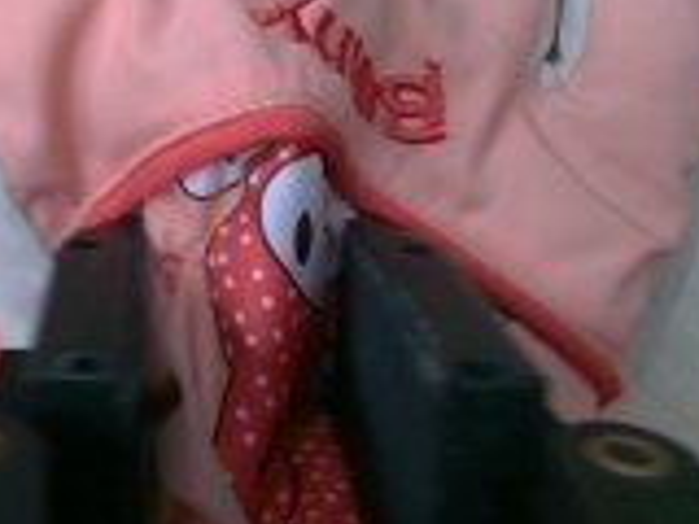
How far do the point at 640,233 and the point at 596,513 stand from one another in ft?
0.180

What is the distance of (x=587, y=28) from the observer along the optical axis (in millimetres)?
119

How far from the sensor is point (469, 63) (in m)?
0.115

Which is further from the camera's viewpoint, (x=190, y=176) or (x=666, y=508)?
(x=190, y=176)

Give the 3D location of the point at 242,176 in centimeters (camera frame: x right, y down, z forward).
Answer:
(-1.1, -0.9, 9.7)

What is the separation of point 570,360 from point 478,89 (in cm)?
3.2

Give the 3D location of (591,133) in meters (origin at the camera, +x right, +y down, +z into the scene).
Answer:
(0.027, -0.015, 0.115)

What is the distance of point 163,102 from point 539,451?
0.164 ft

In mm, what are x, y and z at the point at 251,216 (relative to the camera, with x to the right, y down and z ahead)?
(-10, -5, 95)

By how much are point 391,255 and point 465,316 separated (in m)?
0.014

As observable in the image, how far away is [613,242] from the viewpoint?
0.112 m

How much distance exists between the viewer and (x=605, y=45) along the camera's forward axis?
0.385 feet

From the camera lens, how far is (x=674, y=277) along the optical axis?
0.558ft

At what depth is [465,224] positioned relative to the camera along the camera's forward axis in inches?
4.34

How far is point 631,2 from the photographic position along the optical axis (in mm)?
118

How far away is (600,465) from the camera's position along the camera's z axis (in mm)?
70

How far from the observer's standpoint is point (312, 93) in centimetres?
9.8

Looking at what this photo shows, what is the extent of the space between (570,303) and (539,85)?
2.7 centimetres
